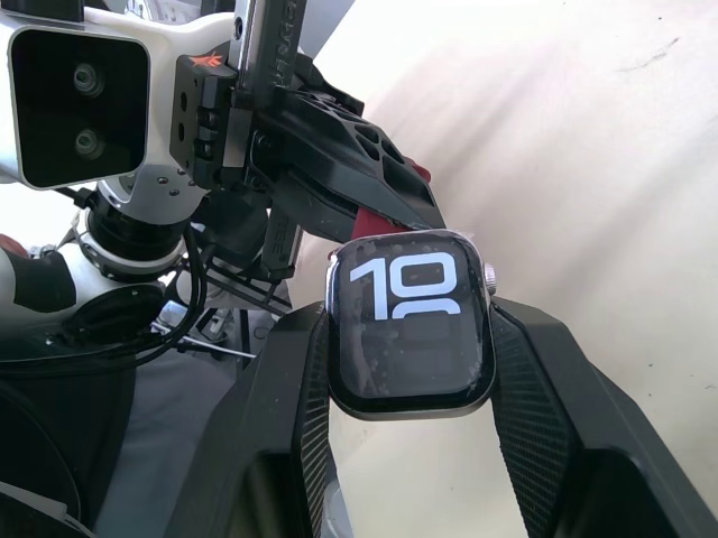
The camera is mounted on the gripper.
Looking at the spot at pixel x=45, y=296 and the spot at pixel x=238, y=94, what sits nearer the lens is the spot at pixel x=238, y=94.
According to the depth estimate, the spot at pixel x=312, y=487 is 0.065 metres from the camera.
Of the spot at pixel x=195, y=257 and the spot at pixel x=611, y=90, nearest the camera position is the spot at pixel x=611, y=90.
